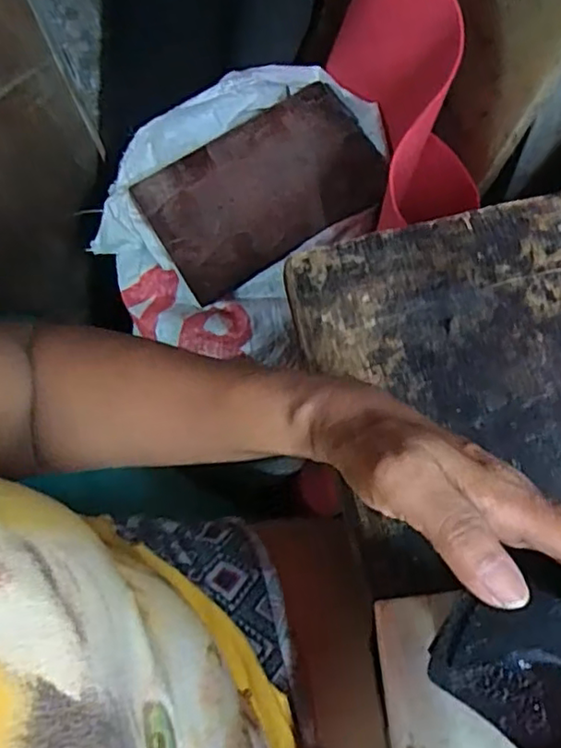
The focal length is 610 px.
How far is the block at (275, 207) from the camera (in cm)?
74.6
